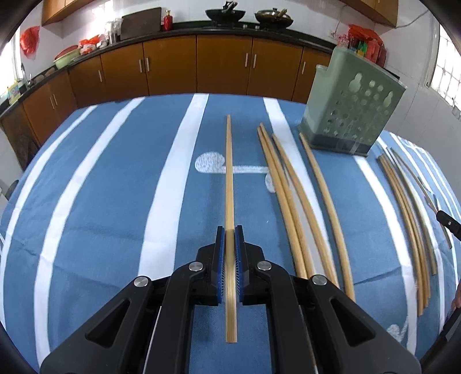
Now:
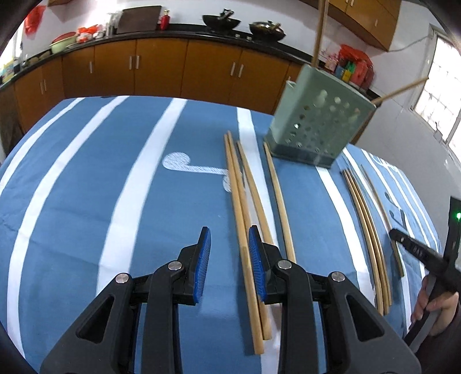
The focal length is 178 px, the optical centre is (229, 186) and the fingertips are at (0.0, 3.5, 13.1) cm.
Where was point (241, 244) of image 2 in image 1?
[293, 250]
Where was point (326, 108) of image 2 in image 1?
[362, 93]
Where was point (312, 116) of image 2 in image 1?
[348, 102]
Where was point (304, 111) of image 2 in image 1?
[340, 98]
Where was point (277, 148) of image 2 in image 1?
[314, 139]
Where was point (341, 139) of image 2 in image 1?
[378, 124]
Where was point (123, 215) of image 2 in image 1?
[157, 230]
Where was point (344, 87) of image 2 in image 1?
[377, 70]
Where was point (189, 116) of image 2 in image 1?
[214, 112]
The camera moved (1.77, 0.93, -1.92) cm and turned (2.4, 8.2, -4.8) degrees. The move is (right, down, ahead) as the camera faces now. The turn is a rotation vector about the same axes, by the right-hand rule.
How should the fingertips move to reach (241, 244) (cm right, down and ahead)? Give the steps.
In image 1: (293, 250)
Lens distortion: too large to triangulate
Depth by eye ≈ 15.1 cm
Right of the camera ≈ 1.0 cm
Down from the camera ≈ 5.1 cm
From the fingertips = (right, down, depth) - fingertips = (1.0, 5.1, 15.1) - (0.0, 3.5, 13.1) = (1.0, 1.6, 2.0) cm
Between the fingers? no
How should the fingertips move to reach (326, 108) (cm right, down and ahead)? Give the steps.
In image 1: (362, 93)
Lens distortion: too large to triangulate
Depth by eye ≈ 19.2 cm
Right of the camera ≈ 12.7 cm
Down from the camera ≈ -10.2 cm
From the fingertips = (right, down, depth) - fingertips = (12.7, -10.2, 19.2) - (0.0, 3.5, 13.1) = (12.7, -13.7, 6.1) cm
Between the fingers? no
